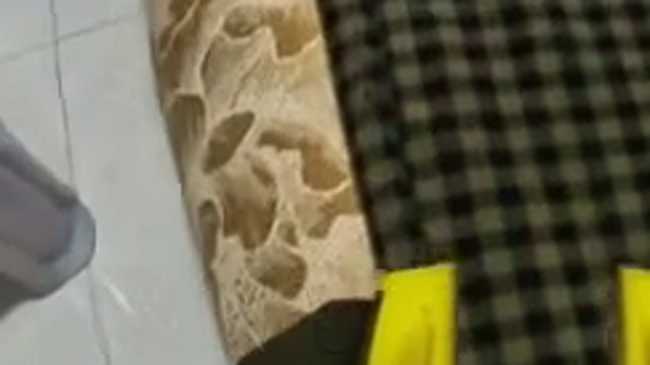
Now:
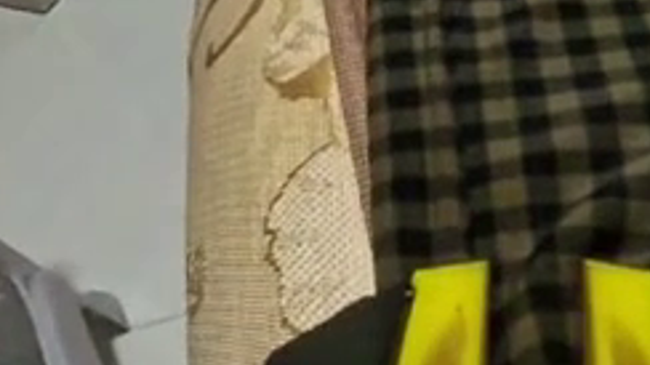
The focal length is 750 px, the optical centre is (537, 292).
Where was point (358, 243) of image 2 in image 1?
out of view
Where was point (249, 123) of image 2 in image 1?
out of view
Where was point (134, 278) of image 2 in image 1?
out of view
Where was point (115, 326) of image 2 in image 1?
out of view
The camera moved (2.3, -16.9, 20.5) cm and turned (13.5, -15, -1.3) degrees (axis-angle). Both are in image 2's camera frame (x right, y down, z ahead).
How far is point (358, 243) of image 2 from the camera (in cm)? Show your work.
Same point in image 1: out of view, so can't triangulate
Depth by eye ≈ 22.9 cm
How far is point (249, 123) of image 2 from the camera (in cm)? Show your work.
Same point in image 1: out of view, so can't triangulate
Depth by eye ≈ 27.7 cm
